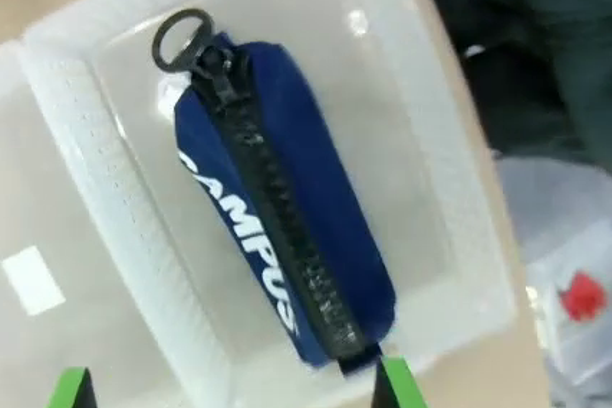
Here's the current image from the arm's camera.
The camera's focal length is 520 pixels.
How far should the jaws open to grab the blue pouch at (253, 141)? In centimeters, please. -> 9 cm
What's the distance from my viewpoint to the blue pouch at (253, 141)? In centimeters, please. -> 27 cm
